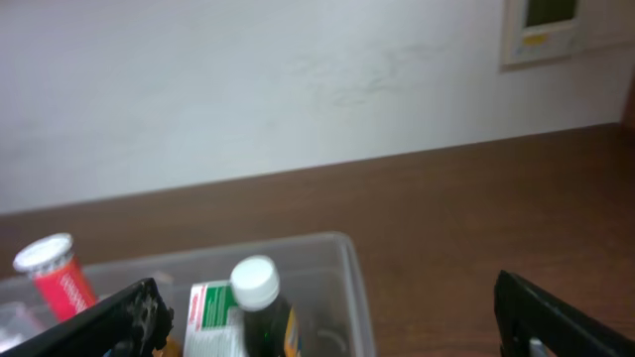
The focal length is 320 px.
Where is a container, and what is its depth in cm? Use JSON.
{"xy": [314, 258], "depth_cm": 27.7}
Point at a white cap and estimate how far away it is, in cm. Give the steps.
Pixel: (254, 281)
Edge pixels: (247, 258), (263, 307)
Apparent size = √((263 − 247)² + (307 − 258)²) = 52 px
Real size ≈ 3.6 cm
Distance = focal length × real size ÷ apparent size = 320 × 3.6 ÷ 52 = 22.2 cm
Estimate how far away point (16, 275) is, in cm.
46.7
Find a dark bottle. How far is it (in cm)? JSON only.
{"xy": [270, 323], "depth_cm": 22.0}
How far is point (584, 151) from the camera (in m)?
0.529
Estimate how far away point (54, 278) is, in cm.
23.2
